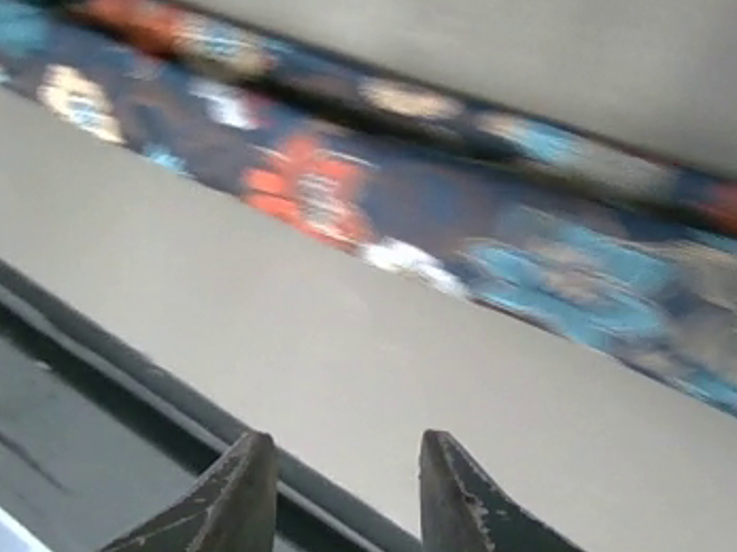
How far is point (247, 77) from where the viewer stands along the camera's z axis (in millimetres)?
205

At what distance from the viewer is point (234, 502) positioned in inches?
4.12

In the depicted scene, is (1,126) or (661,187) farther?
(1,126)

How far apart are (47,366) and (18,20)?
0.15 meters

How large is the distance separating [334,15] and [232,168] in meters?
0.04

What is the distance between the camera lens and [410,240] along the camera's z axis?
0.608 feet

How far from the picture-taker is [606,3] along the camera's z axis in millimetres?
157

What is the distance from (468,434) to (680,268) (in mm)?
84

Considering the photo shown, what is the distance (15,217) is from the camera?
30.2cm

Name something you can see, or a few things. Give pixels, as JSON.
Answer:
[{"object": "tie", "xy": [538, 253]}]

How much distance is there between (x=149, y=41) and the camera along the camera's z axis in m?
0.22

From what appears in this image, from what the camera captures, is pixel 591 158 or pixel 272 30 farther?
pixel 272 30

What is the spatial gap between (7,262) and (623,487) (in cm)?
24.1

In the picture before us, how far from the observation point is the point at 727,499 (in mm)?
182

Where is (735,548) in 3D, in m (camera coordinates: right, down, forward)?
(0.084, 0.062, 0.185)

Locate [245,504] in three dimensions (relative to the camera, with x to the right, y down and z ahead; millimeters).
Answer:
(-16, 30, 106)

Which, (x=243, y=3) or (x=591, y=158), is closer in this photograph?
(x=591, y=158)

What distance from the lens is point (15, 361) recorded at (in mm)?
344
